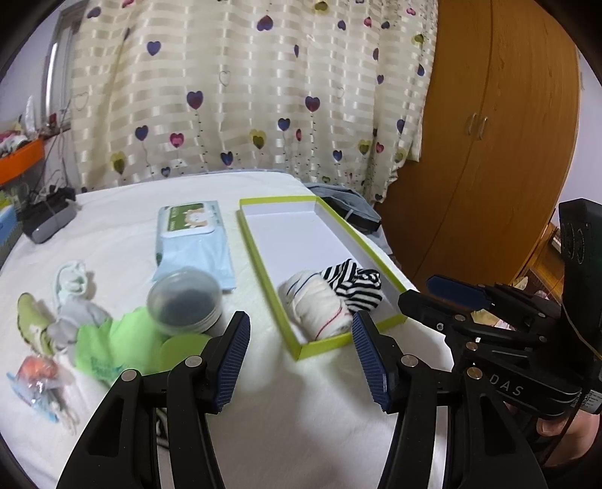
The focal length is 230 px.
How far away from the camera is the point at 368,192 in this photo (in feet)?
3.558

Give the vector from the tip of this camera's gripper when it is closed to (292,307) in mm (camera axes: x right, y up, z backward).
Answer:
(-8, -16, -92)

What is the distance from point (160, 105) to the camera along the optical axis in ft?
1.586

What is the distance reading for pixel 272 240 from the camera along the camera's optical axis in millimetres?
355

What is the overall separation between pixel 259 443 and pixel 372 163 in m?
1.072

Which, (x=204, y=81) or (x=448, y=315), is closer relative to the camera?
(x=448, y=315)

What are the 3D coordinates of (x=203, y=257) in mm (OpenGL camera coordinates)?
(-101, -2, -229)

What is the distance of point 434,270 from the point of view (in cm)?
93.6

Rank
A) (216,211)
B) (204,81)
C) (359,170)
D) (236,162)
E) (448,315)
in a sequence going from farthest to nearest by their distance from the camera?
(359,170), (236,162), (204,81), (216,211), (448,315)

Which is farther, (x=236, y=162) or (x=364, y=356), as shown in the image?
(x=236, y=162)

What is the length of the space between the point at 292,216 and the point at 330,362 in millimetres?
280

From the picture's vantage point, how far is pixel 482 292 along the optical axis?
139mm

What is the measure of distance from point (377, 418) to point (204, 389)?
18.2 centimetres

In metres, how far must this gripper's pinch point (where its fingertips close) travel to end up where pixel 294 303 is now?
0.093

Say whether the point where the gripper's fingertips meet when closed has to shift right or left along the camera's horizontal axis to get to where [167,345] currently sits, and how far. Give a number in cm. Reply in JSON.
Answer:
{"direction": "left", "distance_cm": 9.6}

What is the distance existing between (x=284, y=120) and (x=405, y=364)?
783 mm

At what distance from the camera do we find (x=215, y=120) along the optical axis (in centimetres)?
58.4

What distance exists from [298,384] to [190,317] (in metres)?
0.114

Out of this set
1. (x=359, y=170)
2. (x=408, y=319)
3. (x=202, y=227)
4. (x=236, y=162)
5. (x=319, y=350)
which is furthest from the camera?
(x=359, y=170)

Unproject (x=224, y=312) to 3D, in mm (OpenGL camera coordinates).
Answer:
(-84, -62, -241)

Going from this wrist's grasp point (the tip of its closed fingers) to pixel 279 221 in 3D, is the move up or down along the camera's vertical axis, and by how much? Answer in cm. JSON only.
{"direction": "up", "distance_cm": 9.4}

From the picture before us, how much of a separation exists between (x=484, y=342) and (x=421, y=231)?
1004 mm

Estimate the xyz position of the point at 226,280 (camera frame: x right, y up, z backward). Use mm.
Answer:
(-78, -26, -235)

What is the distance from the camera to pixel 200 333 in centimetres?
16.0

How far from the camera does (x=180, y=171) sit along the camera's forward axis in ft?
2.161

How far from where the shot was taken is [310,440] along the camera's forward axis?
14.9 centimetres

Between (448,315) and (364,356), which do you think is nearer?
(364,356)
